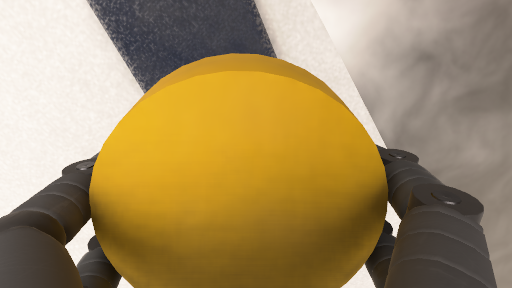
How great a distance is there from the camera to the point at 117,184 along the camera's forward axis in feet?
0.25

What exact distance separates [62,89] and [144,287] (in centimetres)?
21.8

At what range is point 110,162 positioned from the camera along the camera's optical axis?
0.08 m

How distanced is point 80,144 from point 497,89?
0.43 meters

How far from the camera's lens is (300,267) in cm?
8.1

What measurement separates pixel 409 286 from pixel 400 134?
9.90 inches

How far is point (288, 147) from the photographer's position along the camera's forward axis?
0.07m

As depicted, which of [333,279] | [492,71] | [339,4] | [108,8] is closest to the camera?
[333,279]

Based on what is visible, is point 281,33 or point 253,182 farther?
point 281,33

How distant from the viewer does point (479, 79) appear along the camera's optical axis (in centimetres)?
24.5

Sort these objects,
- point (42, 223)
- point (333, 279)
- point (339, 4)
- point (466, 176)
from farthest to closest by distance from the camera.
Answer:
1. point (466, 176)
2. point (339, 4)
3. point (333, 279)
4. point (42, 223)

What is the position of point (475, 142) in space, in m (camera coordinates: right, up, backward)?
(0.244, 0.002, -0.269)

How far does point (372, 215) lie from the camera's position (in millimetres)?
87

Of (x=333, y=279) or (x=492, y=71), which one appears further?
(x=492, y=71)

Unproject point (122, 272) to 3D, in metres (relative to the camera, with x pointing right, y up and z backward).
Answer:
(-0.052, -0.050, -0.094)

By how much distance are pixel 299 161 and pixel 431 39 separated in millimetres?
243

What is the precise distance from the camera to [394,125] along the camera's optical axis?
0.26 metres

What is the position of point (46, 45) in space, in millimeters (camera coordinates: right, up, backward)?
(-183, 86, -212)

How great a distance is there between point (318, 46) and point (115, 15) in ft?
0.56

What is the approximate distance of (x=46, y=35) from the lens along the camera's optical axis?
209 millimetres

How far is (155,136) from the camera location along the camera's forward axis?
7.2cm

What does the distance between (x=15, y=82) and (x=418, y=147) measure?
0.41 m

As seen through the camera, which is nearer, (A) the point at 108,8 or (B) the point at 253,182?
(B) the point at 253,182
